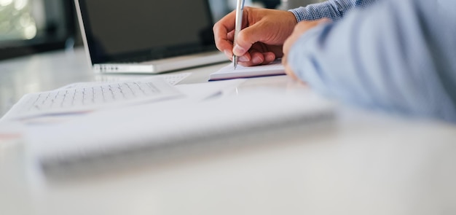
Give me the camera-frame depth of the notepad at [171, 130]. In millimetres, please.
589 mm
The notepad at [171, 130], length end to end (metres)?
0.27 m
